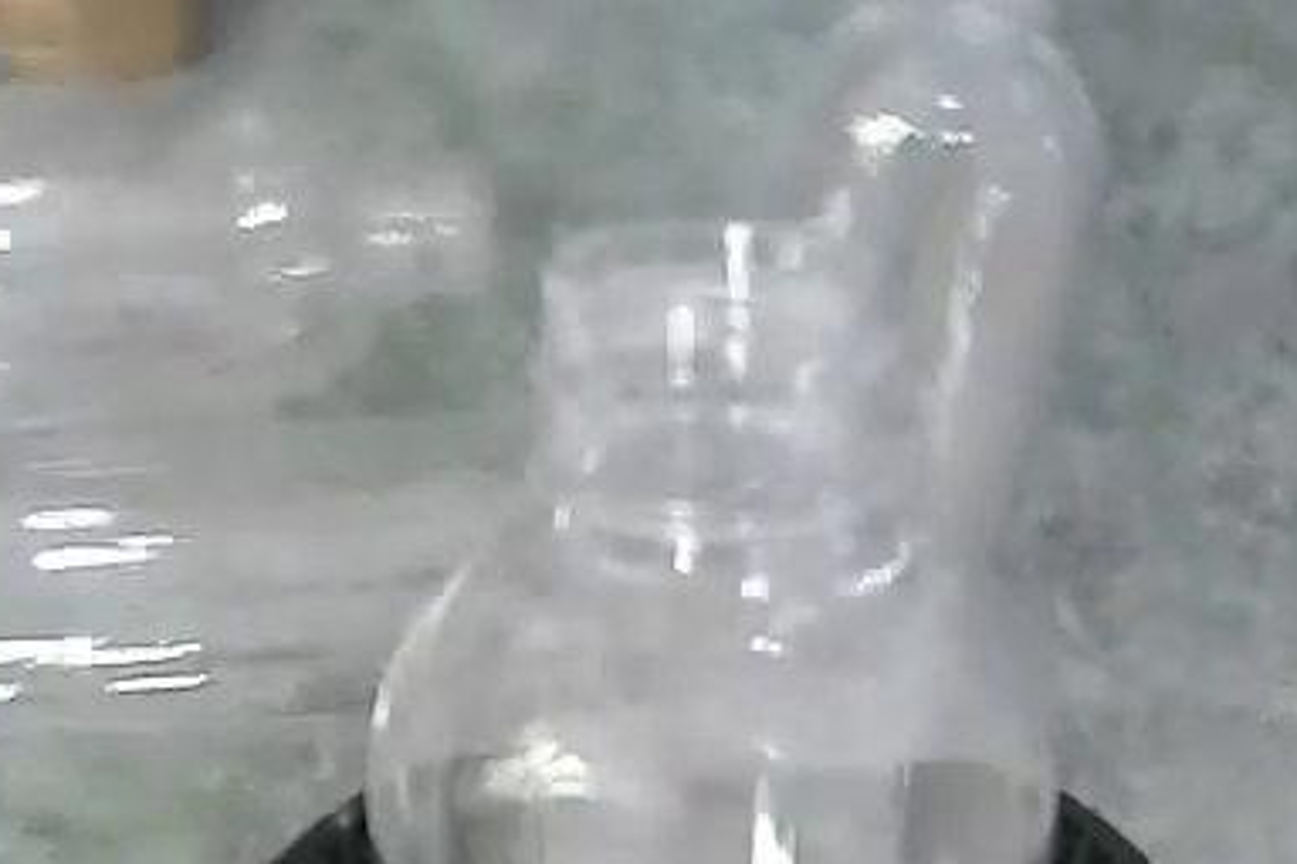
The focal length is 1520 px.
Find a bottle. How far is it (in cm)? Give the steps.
Position in the image: (946, 150)
Edges: (779, 174), (1081, 235)
Apparent span = √((1081 - 779)² + (235 - 174)²) = 308 px
Physical span ≈ 4.6 cm
Distance from the camera = focal length · physical span / apparent span = 1520 · 4.6 / 308 = 22.7 cm
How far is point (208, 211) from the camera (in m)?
0.213
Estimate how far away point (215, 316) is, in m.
0.216
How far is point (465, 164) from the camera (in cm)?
21.6
